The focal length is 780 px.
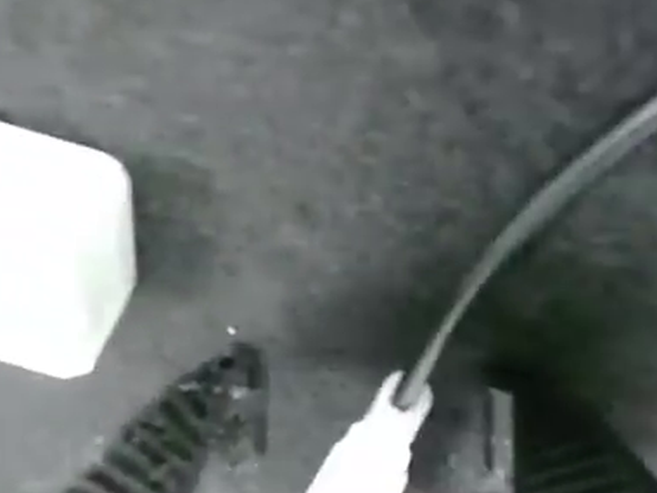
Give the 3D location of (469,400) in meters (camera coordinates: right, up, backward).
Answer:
(0.021, -0.023, -0.119)

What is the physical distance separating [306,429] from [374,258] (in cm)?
5.2

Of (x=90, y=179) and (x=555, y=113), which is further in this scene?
(x=90, y=179)

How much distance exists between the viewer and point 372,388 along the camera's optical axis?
124 mm

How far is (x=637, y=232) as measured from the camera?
0.084m

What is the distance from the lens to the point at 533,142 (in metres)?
0.079

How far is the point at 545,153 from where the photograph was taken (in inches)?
3.12

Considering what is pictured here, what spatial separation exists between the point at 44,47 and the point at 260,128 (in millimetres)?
25

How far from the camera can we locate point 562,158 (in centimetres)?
7.9

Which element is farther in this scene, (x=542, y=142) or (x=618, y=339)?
(x=618, y=339)

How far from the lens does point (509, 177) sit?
0.083m

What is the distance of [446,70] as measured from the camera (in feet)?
0.245

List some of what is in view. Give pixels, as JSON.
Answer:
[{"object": "white plug", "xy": [355, 492]}]

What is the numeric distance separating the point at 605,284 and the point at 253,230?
0.043 metres

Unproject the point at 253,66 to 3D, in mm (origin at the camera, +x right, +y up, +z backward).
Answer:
(-8, 18, -80)

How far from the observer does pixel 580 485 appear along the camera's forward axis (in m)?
0.096
